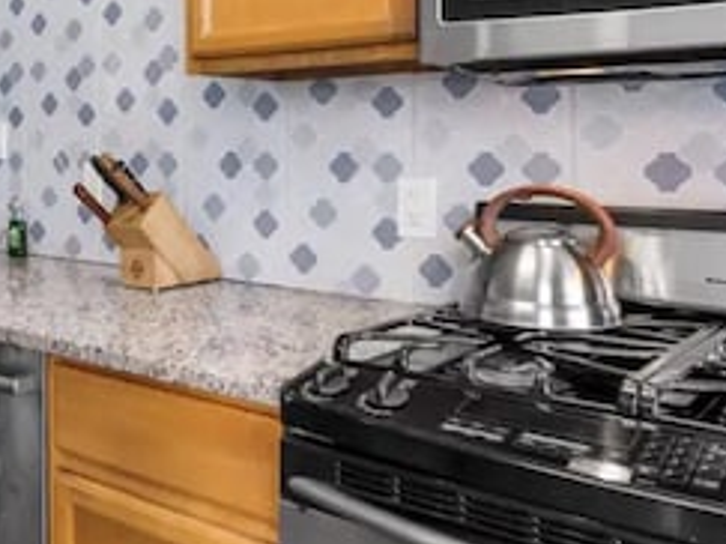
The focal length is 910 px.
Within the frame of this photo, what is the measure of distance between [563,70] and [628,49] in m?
0.21

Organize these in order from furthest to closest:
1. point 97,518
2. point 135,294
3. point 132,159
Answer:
point 132,159 → point 135,294 → point 97,518

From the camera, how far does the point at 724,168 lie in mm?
1605

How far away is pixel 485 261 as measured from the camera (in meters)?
1.49

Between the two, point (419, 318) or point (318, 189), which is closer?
point (419, 318)

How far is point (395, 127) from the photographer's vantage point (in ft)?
6.16

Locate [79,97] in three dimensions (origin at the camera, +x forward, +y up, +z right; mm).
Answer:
(2359, 474, -769)

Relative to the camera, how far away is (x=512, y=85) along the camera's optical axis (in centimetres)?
174

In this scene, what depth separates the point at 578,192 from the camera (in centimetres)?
163

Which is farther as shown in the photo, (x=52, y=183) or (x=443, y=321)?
(x=52, y=183)

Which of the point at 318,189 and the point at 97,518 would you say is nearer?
the point at 97,518

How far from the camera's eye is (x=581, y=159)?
1.70 m

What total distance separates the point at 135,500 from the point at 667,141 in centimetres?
105

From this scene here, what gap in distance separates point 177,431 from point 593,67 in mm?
859

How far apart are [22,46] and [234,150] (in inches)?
34.2

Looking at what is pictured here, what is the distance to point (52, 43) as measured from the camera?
2.40 m

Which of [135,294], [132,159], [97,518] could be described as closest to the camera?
[97,518]

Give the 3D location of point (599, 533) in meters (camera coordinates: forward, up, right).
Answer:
(1.00, -0.25, 0.22)

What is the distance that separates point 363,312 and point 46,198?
44.4 inches

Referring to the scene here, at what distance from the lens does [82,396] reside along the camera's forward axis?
147 centimetres

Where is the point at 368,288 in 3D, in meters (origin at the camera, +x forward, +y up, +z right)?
(1.93, -0.03, 0.00)

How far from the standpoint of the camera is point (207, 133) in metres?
2.13

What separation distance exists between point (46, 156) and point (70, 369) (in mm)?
1146
